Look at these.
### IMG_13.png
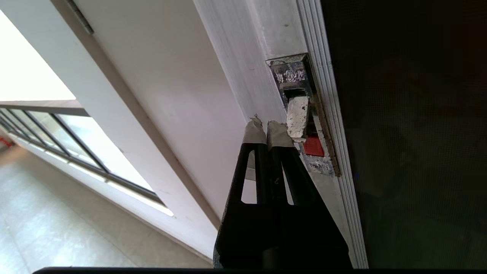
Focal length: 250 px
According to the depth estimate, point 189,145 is 0.751 metres from the camera.
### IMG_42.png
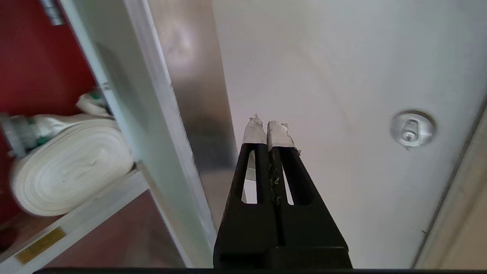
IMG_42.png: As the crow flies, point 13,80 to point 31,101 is 0.055 metres.
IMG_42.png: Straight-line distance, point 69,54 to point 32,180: 0.328 metres.
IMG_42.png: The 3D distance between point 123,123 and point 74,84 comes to 0.199 metres.
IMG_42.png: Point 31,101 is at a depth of 0.601 metres.
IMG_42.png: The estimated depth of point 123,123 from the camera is 0.616 metres.
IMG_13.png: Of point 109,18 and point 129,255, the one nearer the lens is point 109,18.
